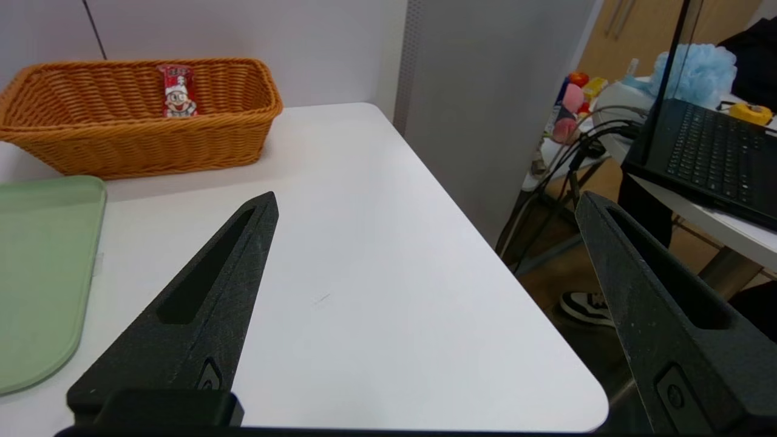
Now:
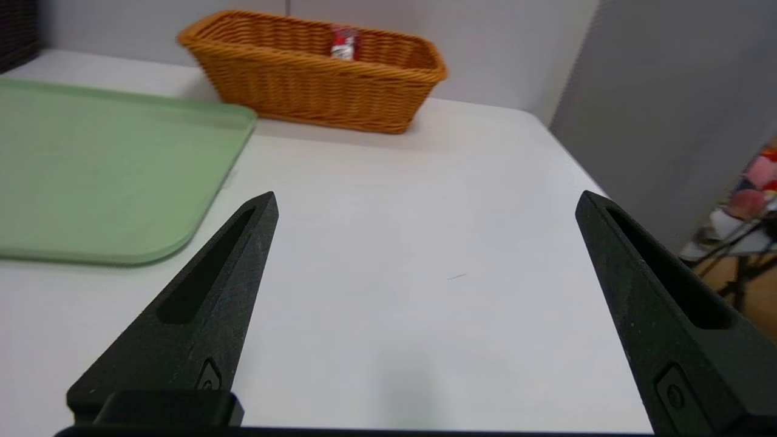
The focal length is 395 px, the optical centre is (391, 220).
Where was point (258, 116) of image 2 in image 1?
[106, 180]
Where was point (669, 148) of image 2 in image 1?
[495, 105]
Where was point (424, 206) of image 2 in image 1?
[287, 238]
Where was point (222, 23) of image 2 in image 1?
[31, 83]
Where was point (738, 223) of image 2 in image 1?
[558, 149]
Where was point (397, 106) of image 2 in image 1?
[243, 143]
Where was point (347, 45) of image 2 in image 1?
[179, 85]
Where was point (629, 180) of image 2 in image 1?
[471, 137]
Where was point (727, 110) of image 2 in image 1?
[529, 68]
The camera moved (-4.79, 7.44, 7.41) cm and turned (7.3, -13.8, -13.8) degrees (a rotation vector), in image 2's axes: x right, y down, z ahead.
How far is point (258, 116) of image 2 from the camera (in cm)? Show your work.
Match in image 1: (106, 180)
Lens distortion: small
Corrected for the turn = (106, 180) rotated by (-7.3, 13.8, 13.8) degrees = (242, 185)
Disparity in y = 185 - 116 = 69 px
Pixels from centre = 185 - 220 = -35 px
Depth = (focal length * move down - pixels from centre * move ahead) / disparity = (395 * 7.44 - (-35) * 7.41) / 69 = (2938.8 - (-259.35)) / 69 = 3198.15 / 69 = 46.4 cm
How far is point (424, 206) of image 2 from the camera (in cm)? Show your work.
Match in image 1: (287, 238)
Lens distortion: small
Corrected for the turn = (287, 238) rotated by (-7.3, 13.8, 13.8) degrees = (376, 274)
Disparity in y = 274 - 206 = 68 px
Pixels from centre = 274 - 220 = 54 px
Depth = (focal length * move down - pixels from centre * move ahead) / disparity = (395 * 7.44 - 54 * 7.41) / 68 = (2938.8 - 400.14) / 68 = 2538.66 / 68 = 37.3 cm
